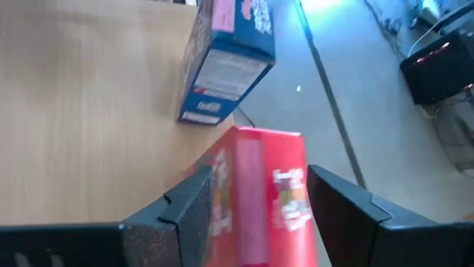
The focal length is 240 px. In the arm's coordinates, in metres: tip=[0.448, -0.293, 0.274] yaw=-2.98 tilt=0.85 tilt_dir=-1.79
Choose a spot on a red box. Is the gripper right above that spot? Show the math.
Red box: at (261, 196)
Spot straight below the gripper: (264, 174)
Gap right in the image ≈ -0.010 m
Gap up in the image ≈ -0.013 m
Image right, in the arm's axes = (cos(yaw), sin(yaw)) = (cos(-2.98), sin(-2.98)) = (-0.987, -0.161)
Image up, in the arm's axes = (-sin(yaw), cos(yaw)) = (0.161, -0.987)
Move = gap right * image right + gap up * image up = -0.010 * (-0.987, -0.161) + (-0.013) * (0.161, -0.987) = (0.008, 0.014) m
Goal = tip + move = (0.448, -0.293) + (0.008, 0.014) = (0.456, -0.279) m
Length of the move = sqrt(0.008^2 + 0.014^2) = 0.016 m
Lined up (within 0.02 m)? 0.016 < 0.02, so yes
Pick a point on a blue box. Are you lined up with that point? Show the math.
Blue box: at (226, 62)
Spot straight below the gripper: (264, 174)
Gap right in the image ≈ -0.013 m
Gap up in the image ≈ 0.073 m
Image right, in the arm's axes = (cos(yaw), sin(yaw)) = (cos(-2.98), sin(-2.98)) = (-0.987, -0.161)
Image up, in the arm's axes = (-sin(yaw), cos(yaw)) = (0.161, -0.987)
Move = gap right * image right + gap up * image up = -0.013 * (-0.987, -0.161) + 0.073 * (0.161, -0.987) = (0.025, -0.070) m
Goal = tip + move = (0.448, -0.293) + (0.025, -0.070) = (0.473, -0.363) m
Length of the move = sqrt(0.025^2 + (-0.070)^2) = 0.074 m
Lined up (within 0.02 m)? 0.074 >= 0.02, so no
